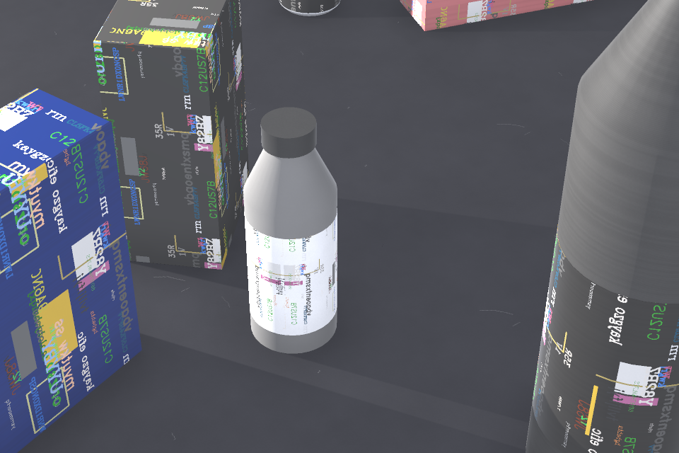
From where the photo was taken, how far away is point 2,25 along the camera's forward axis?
1046mm

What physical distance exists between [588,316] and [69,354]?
11.34 inches

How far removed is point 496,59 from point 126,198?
1.201 ft

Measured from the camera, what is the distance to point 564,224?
569 mm

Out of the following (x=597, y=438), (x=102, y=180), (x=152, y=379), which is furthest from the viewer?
(x=152, y=379)

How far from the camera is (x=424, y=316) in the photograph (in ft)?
2.52

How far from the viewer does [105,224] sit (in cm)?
66.9

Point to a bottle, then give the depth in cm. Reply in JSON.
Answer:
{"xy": [291, 236], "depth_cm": 68.6}

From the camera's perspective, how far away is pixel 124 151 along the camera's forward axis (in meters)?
0.75

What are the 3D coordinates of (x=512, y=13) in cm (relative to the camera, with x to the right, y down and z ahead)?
(14.7, -18.1, 106.0)

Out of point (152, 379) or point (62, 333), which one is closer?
point (62, 333)

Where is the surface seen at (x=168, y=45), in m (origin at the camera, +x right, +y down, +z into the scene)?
(-0.096, -0.102, 0.702)

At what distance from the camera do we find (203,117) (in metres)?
0.73

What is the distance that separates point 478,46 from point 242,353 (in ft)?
1.30

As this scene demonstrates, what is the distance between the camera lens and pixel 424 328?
2.493ft

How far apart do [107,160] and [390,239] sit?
0.24m

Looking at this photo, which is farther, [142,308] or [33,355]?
[142,308]

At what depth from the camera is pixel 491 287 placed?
0.79 metres
